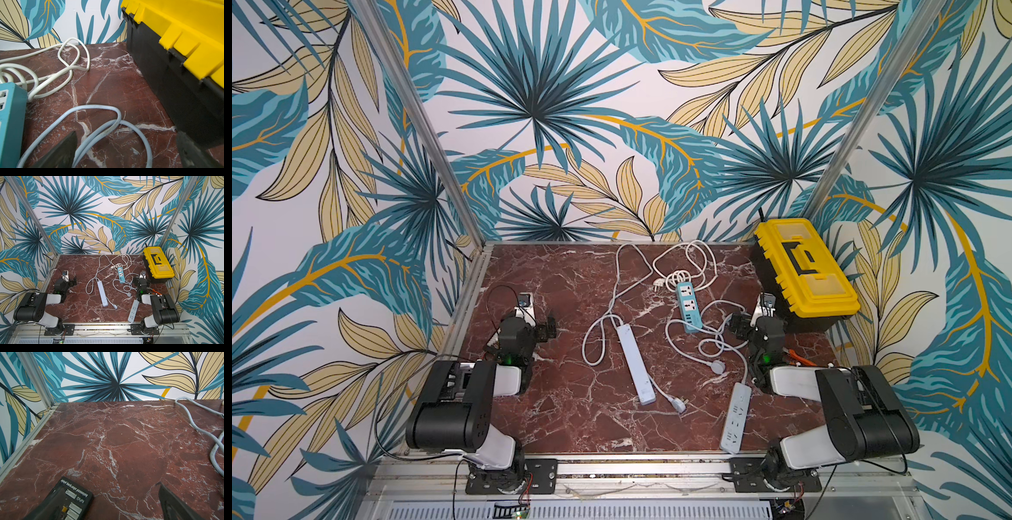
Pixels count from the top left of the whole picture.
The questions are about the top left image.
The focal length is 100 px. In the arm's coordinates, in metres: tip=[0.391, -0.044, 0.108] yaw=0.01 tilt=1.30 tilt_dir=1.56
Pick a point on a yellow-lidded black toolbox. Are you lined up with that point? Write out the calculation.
Yellow-lidded black toolbox: at (201, 53)
Where the gripper would land if lowered vertically: (123, 159)
Error right in the picture ≈ 0.075 m
Error up in the picture ≈ 0.056 m
Picture right, in the arm's axes = (cos(yaw), sin(yaw)) = (cos(0.01), sin(0.01)) = (1.000, 0.010)
Picture up, in the arm's axes = (-sin(yaw), cos(yaw)) = (-0.010, 1.000)
Move = error right * picture right + error up * picture up = 0.075 * (1.000, 0.010) + 0.056 * (-0.010, 1.000) = (0.074, 0.057) m
Goal = tip + move = (0.391, -0.044) + (0.074, 0.057) = (0.465, 0.013) m
Distance to move = sqrt(0.074^2 + 0.057^2) = 0.093 m
Lined up (within 0.02 m)? 0.093 >= 0.02, so no
